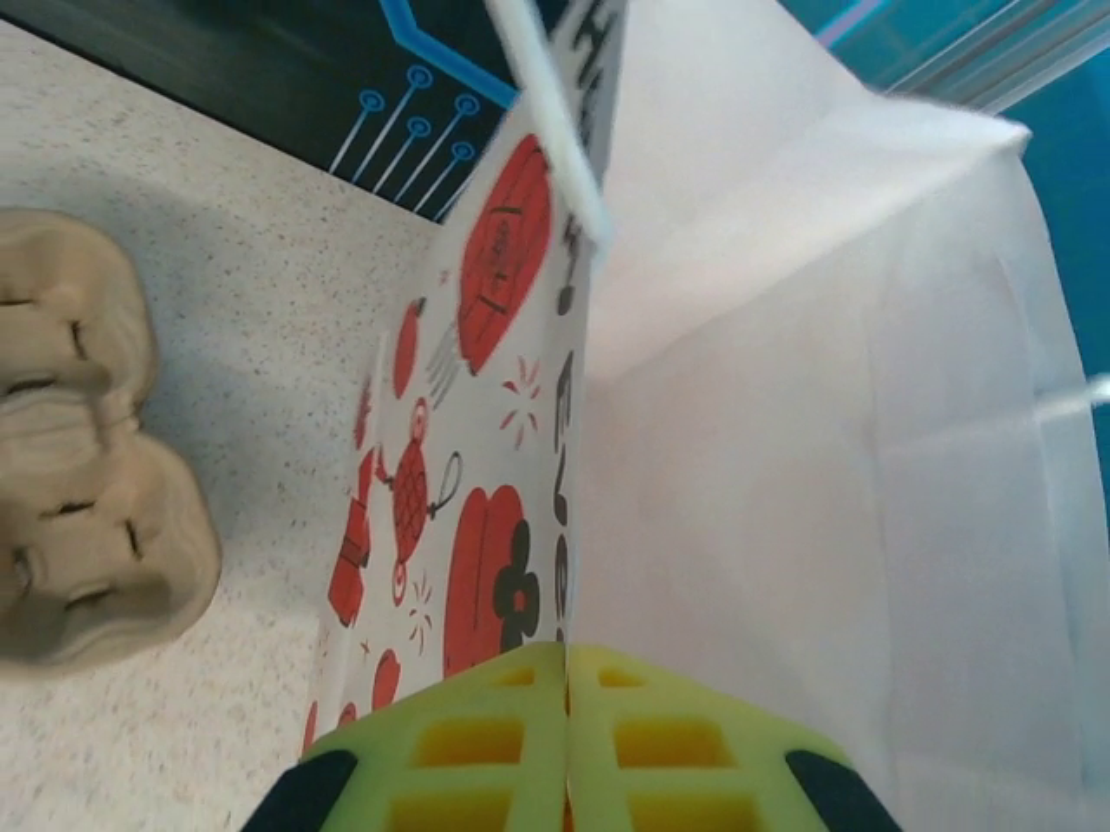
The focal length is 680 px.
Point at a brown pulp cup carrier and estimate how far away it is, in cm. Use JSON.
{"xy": [110, 546], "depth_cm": 33.5}
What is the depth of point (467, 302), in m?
0.166
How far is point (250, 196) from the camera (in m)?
0.493
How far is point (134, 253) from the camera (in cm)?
43.3
